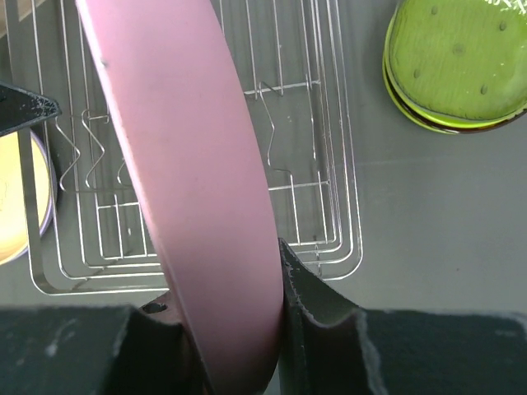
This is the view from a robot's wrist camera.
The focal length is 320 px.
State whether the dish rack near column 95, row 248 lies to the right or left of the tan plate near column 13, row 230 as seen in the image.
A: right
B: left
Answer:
A
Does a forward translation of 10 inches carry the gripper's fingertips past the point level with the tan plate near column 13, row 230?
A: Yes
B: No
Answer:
A
